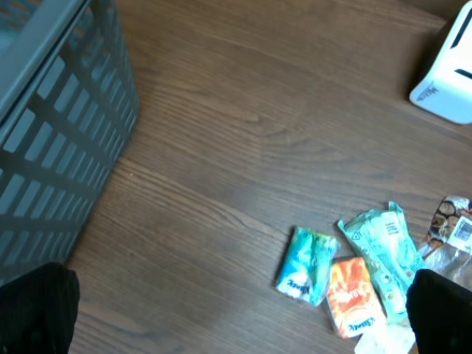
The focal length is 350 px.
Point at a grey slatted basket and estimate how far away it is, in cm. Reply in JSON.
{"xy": [17, 100], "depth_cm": 16.2}
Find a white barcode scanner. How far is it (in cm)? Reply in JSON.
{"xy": [459, 90], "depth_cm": 41.1}
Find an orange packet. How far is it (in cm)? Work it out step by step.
Pixel: (357, 312)
Edges: (328, 305), (373, 288)
Span in the image = √((373 - 328)² + (305 - 288)²) = 48 px
Actual span ≈ 5.3 cm
Distance = focal length × actual span / span in the image = 350 × 5.3 / 48 = 38.6 cm
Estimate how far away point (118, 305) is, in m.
0.394
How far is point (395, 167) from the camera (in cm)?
44.7
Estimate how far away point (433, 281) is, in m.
0.086
